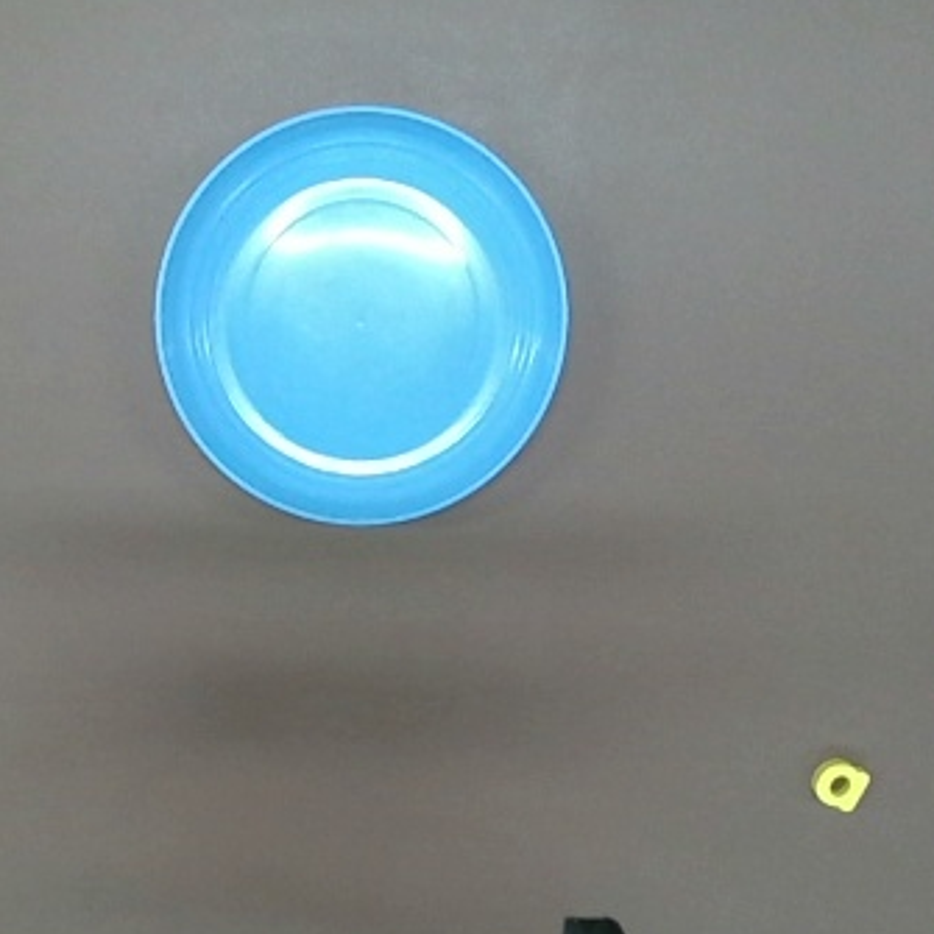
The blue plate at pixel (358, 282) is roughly 20 centimetres across.
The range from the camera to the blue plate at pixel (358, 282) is 53 centimetres.
